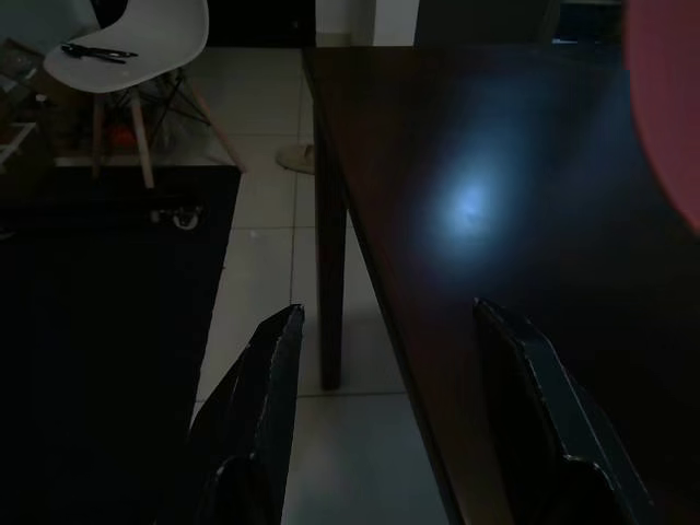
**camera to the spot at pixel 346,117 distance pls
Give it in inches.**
approx. 16.4 in

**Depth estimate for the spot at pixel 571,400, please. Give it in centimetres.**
approx. 7.3 cm

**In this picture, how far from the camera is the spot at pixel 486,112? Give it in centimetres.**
approx. 43.8 cm

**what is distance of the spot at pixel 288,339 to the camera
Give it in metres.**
approx. 0.093 m

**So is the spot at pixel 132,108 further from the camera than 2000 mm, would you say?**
no

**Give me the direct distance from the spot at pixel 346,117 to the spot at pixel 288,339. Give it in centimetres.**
approx. 35.9 cm

